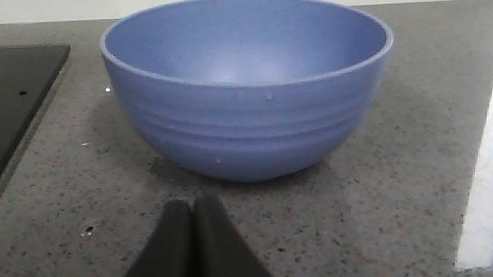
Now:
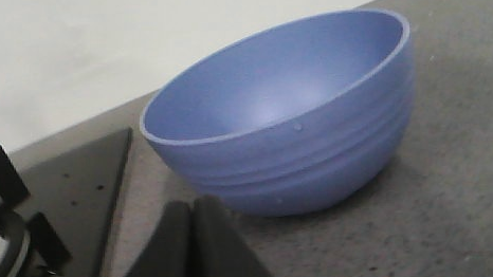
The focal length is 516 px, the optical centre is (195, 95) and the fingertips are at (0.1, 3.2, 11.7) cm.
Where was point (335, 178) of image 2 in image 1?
[278, 156]
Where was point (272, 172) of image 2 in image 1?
[225, 132]
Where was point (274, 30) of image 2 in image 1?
out of view
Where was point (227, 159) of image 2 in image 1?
[188, 104]
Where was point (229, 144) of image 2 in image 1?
[195, 90]
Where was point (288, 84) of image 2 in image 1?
[253, 55]
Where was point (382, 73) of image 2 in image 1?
[361, 72]
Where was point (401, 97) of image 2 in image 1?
[363, 101]
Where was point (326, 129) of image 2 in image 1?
[291, 107]
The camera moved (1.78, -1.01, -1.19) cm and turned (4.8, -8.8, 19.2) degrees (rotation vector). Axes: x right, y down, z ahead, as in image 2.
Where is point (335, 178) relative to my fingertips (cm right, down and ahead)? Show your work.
In image 1: (278, 156)
Lens distortion: small
Without the rotation = (278, 156) rotated by (-4.8, 8.8, -19.2) degrees = (386, 157)
Disparity in x = 386 − 335 = 51 px
Pixels from centre = 386 − 195 = 191 px
Depth = (focal length × move right − pixels from centre × move ahead) / disparity = (516 × 1.78 − 191 × (-1.19)) / 51 = (918.48 − (-227.29)) / 51 = 1145.77 / 51 = 22.5 cm
Right of the camera = (x − centre x) × depth / focal length = (335 − 195) × 22.5 / 516 = 6.1 cm
Down from the camera = (y − centre y) × depth / focal length = (178 − 95) × 22.5 / 516 = 3.6 cm
Offset = (right, down, depth) − fingertips = (6.1, 3.6, 22.5) − (0.1, 3.2, 11.7) = (6.0, 0.4, 10.8) cm
If I closed now, would that point be between the fingertips? no
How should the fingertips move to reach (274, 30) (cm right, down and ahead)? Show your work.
In image 1: out of view, so can't triangulate
Estimated depth ≈ 34.4 cm
Right of the camera = (x − centre x) × depth / focal length = (274 − 195) × 34.4 / 516 = 5.3 cm
Down from the camera = (y − centre y) × depth / focal length = (30 − 95) × 34.4 / 516 = -4.3 cm
Offset = (right, down, depth) − fingertips = (5.3, -4.3, 34.4) − (0.1, 3.2, 11.7) = (5.2, -7.5, 22.7) cm
If I closed now, would that point be between the fingertips? no
